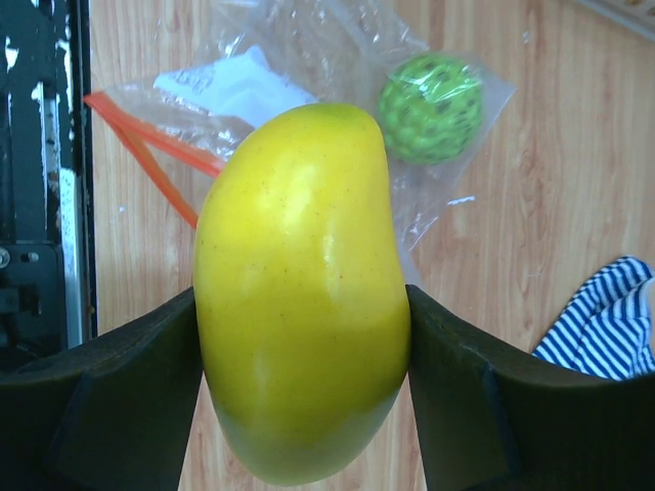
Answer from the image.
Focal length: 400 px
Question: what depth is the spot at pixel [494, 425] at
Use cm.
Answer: Around 6.9cm

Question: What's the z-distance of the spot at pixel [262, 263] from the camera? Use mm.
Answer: Around 98mm

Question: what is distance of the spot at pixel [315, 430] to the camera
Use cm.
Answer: Around 10.6cm

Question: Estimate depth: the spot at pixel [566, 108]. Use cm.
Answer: Around 36.3cm

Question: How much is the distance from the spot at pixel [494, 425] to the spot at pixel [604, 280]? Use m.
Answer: Around 0.385m

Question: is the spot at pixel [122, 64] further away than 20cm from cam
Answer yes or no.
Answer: Yes

